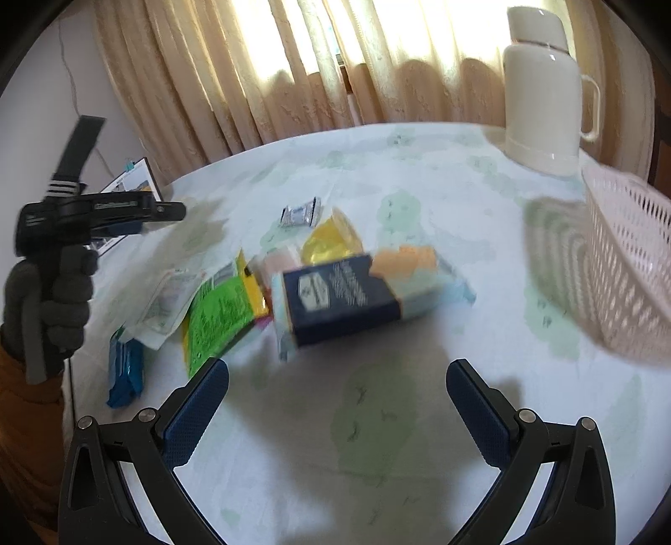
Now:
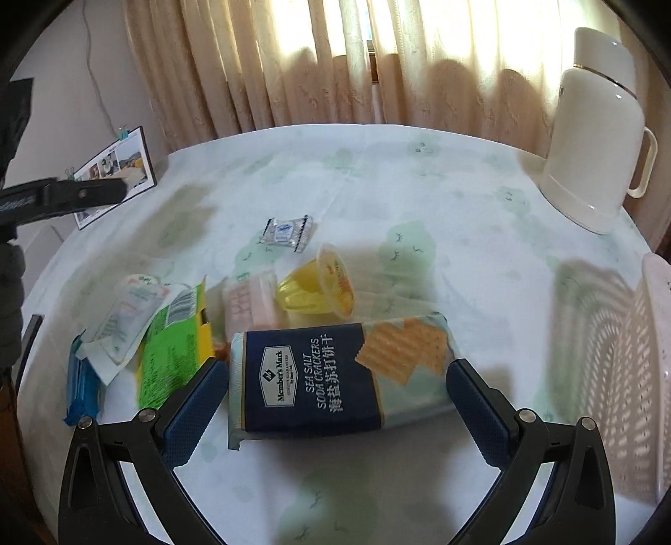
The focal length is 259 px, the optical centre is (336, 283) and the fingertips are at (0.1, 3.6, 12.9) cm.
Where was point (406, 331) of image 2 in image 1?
[402, 252]
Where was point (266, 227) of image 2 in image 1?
[282, 214]
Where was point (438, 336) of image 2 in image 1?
[427, 251]
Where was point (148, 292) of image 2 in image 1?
[188, 275]
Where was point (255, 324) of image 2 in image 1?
[289, 270]
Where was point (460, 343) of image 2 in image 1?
[451, 262]
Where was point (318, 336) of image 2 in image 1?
[338, 263]
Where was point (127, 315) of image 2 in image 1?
[171, 294]
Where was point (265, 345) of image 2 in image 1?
[299, 276]
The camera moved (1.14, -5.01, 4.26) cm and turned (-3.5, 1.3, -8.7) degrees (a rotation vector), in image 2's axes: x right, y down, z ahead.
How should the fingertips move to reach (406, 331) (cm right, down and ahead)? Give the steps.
In image 1: (402, 252)
Lens distortion: small
Corrected for the turn = (402, 252) rotated by (3.5, -1.3, 8.7) degrees = (401, 246)
Parallax in y = 246 - 331 = -85 px
Pixels from centre = 246 - 283 = -37 px
Depth = (focal length × move down - pixels from centre × move ahead) / parallax = (259 × (-5.01) - (-37) × 4.26) / (-85) = (-1297.59 - (-157.62)) / (-85) = -1139.97 / (-85) = 13.4 cm
Right of the camera = (x - centre x) × depth / focal length = (406 - 336) × 13.4 / 259 = 3.6 cm
Down from the camera = (y - centre y) × depth / focal length = (331 - 283) × 13.4 / 259 = 2.5 cm
Offset = (right, down, depth) - fingertips = (3.6, 2.5, 13.4) - (0.1, 3.6, 12.9) = (3.5, -1.1, 0.5) cm
Between the fingers? maybe
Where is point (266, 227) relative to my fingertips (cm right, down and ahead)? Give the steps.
In image 1: (282, 214)
Lens distortion: small
Corrected for the turn = (282, 214) rotated by (3.5, -1.3, 8.7) degrees = (287, 188)
Parallax in y = 188 - 227 = -39 px
Pixels from centre = 188 - 283 = -95 px
Depth = (focal length × move down - pixels from centre × move ahead) / parallax = (259 × (-5.01) - (-95) × 4.26) / (-39) = (-1297.59 - (-404.7)) / (-39) = -892.89 / (-39) = 22.9 cm
Right of the camera ≈ -6.5 cm
Down from the camera ≈ -5.2 cm
Offset = (right, down, depth) - fingertips = (-6.5, -5.2, 22.9) - (0.1, 3.6, 12.9) = (-6.6, -8.8, 10.0) cm
Between the fingers? no
